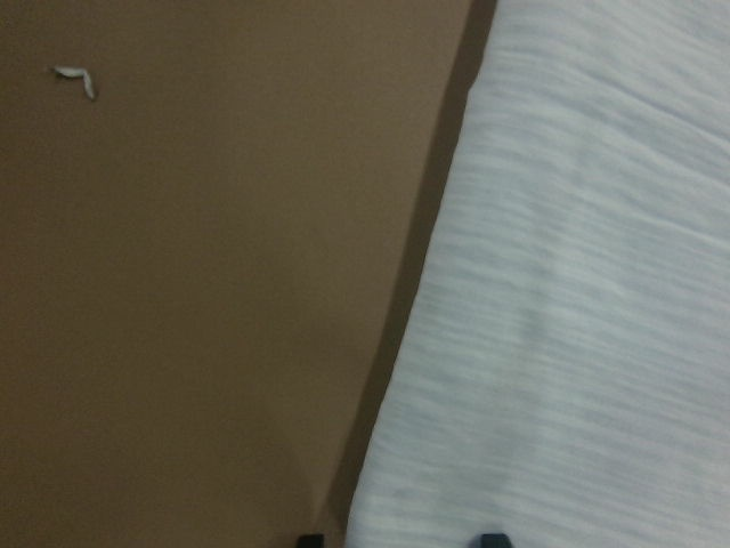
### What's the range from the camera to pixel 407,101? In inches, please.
6.1 in.

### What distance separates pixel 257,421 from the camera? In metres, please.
0.152 m.

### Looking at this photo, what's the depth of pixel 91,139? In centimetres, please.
14.8 cm.

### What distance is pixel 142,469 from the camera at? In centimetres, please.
14.9 cm.

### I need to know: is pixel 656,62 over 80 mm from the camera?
Yes.

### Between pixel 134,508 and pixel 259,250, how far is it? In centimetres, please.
8.1 cm.

